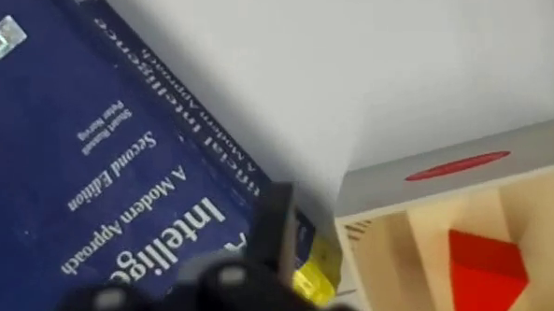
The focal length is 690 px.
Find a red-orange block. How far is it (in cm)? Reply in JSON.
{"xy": [487, 275], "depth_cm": 37.4}
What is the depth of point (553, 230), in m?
0.39
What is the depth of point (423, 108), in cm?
37.9
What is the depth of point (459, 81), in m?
0.37
